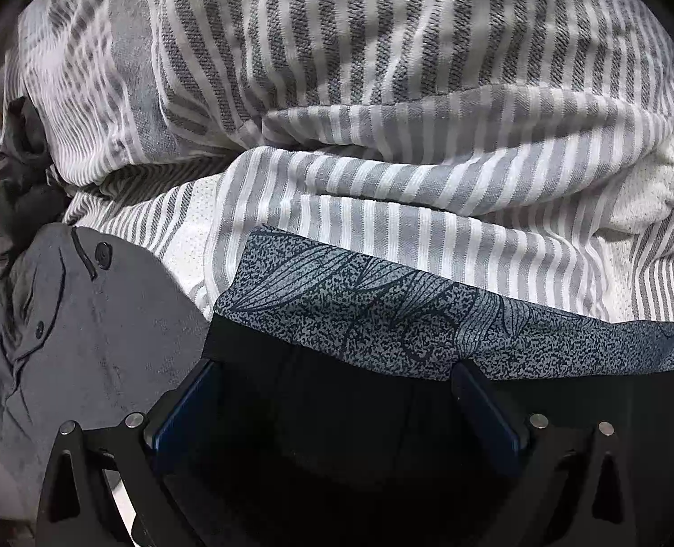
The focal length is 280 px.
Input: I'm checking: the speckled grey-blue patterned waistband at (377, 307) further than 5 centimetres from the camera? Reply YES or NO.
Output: YES.
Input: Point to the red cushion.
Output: Not in frame.
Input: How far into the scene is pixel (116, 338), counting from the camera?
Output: 16.0 centimetres.
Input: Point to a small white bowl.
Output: Small white bowl not visible.
